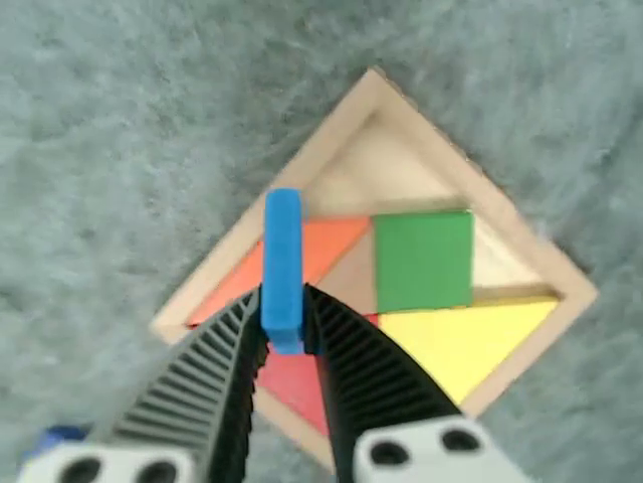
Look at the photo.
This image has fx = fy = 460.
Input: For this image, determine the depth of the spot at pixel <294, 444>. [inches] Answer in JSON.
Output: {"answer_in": 7.0}
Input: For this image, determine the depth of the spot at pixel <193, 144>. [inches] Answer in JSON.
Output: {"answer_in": 6.2}
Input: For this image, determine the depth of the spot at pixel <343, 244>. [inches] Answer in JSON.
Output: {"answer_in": 6.3}
